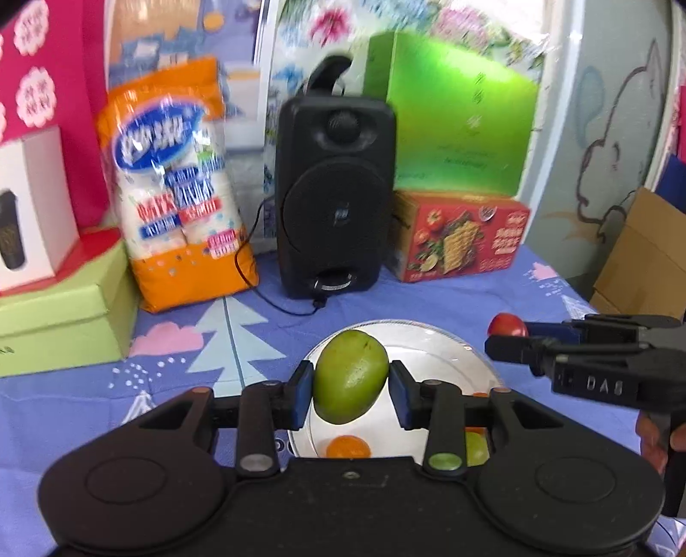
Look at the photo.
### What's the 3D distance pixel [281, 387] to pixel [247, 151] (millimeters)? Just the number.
335

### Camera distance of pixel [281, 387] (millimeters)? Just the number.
109

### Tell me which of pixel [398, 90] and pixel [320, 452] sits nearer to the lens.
pixel [320, 452]

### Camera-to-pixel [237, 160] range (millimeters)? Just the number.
352

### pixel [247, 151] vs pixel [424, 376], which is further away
pixel [247, 151]

